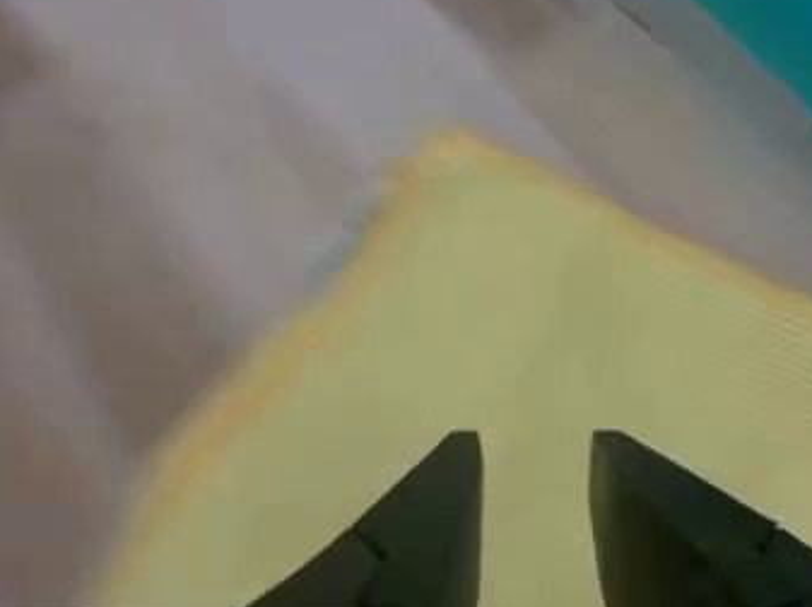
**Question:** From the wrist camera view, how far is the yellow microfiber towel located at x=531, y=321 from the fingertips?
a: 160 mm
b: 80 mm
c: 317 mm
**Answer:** b

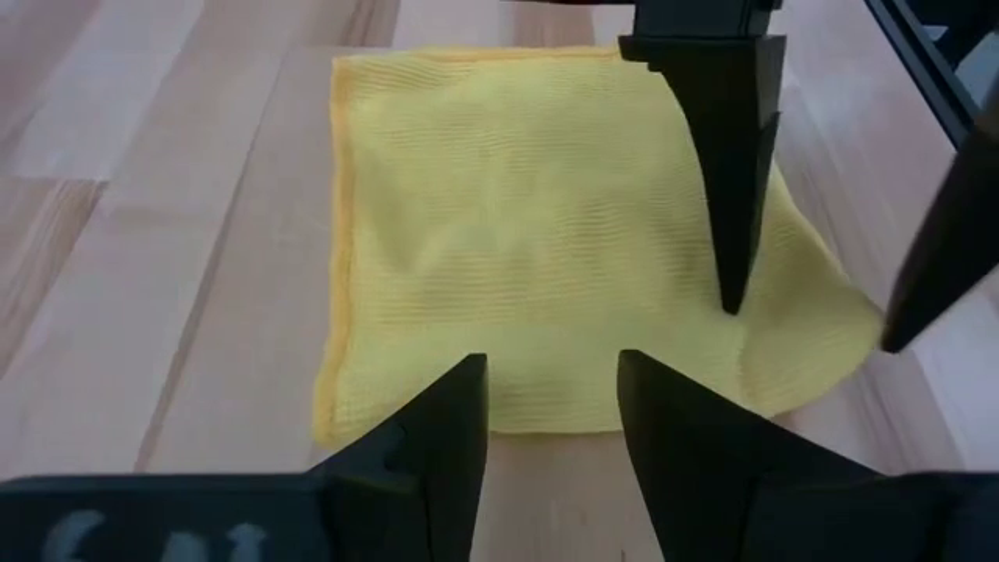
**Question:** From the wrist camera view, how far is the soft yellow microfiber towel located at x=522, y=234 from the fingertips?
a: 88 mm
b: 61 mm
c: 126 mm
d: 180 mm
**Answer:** b

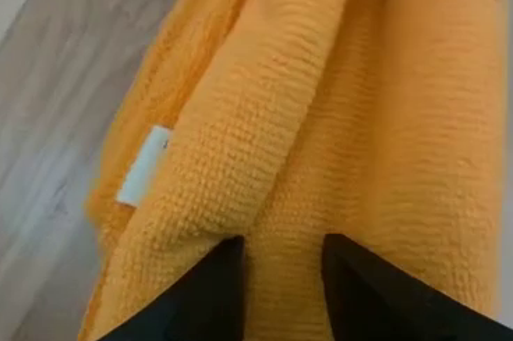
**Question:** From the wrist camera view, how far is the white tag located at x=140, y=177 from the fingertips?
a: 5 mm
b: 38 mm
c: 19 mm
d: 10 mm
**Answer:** b

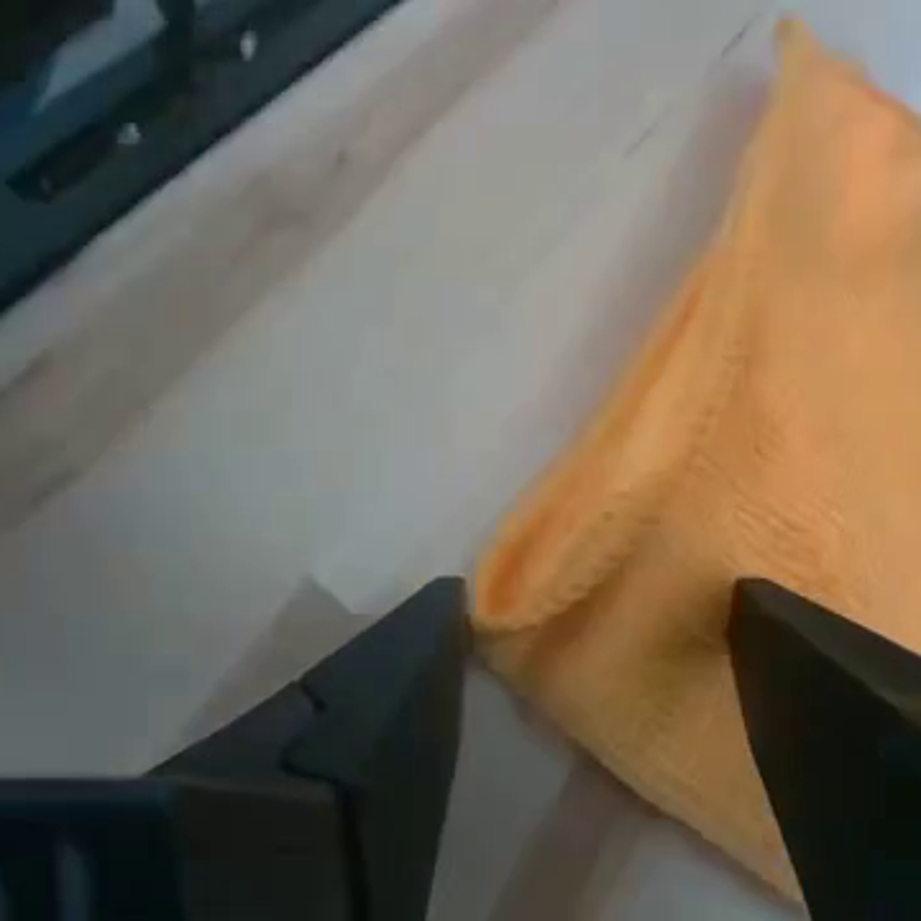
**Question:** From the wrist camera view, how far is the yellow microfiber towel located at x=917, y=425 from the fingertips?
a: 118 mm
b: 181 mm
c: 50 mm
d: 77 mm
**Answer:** d

